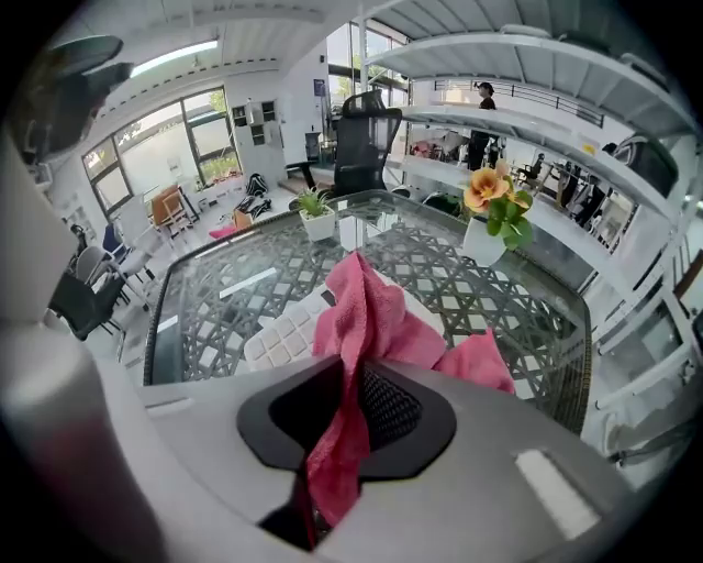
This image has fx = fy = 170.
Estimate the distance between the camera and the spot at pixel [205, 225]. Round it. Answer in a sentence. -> The z-distance from the camera to the spot at pixel [205, 225] is 7 ft.
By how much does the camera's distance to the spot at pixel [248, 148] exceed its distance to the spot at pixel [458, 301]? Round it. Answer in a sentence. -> Behind the spot at pixel [458, 301], at a greater camera distance, sits the spot at pixel [248, 148], by 8 ft.
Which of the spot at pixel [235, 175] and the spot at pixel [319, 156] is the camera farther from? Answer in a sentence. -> In this photo, of the spot at pixel [235, 175] and the spot at pixel [319, 156], the more distant one is the spot at pixel [319, 156].
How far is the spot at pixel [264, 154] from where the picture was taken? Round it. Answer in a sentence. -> The spot at pixel [264, 154] has a depth from the camera of 9 ft.
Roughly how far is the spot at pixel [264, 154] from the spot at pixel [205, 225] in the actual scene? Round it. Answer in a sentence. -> Measured point to point, the spot at pixel [264, 154] and the spot at pixel [205, 225] are 6 ft apart.
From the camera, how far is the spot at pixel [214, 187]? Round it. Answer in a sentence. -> The spot at pixel [214, 187] lies at roughly 9 ft from the camera.
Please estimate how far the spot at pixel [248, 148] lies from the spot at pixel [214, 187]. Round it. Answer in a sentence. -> The 3D distance between the spot at pixel [248, 148] and the spot at pixel [214, 187] comes to 3 ft.
